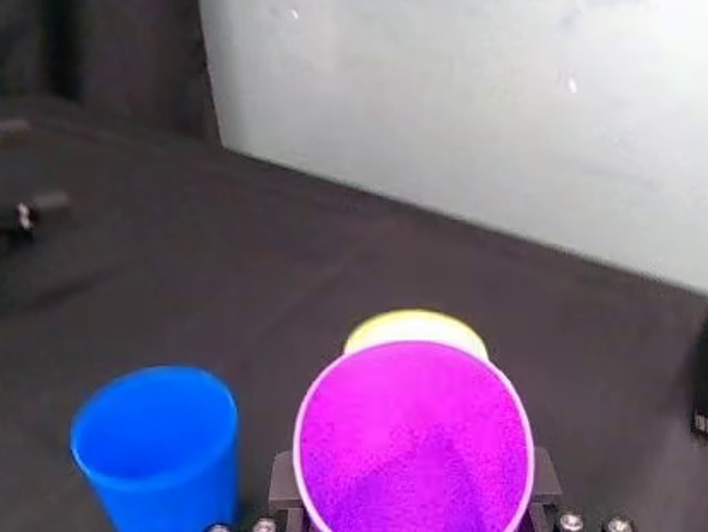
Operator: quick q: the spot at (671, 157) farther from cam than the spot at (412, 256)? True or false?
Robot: true
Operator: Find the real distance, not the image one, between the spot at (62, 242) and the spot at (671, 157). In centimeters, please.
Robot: 59.3 centimeters
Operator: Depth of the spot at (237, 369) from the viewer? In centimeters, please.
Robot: About 41.8 centimeters from the camera.
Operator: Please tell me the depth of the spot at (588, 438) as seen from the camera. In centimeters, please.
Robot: Roughly 36.4 centimeters from the viewpoint.
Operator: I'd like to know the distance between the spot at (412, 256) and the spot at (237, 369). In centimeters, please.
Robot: Best guess: 17.2 centimeters.
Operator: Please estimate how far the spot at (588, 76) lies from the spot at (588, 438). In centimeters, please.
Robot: roughly 47.2 centimeters
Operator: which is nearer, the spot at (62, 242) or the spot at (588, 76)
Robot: Going with the spot at (62, 242).
